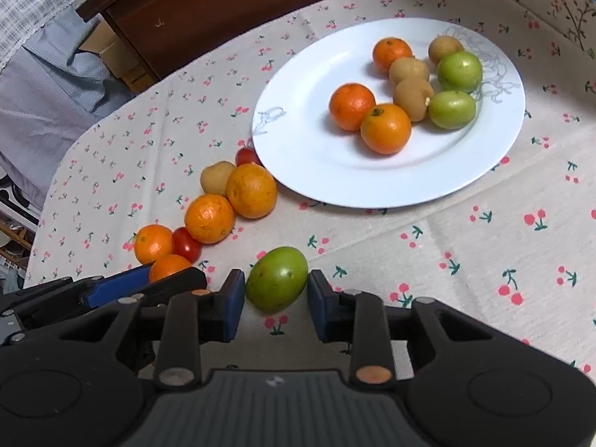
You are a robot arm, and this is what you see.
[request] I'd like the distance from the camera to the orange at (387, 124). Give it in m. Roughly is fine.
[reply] 0.18 m
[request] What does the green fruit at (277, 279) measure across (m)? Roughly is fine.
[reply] 0.03 m
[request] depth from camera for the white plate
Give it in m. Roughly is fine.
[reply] 0.21 m
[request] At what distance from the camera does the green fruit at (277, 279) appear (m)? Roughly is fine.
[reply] 0.14 m
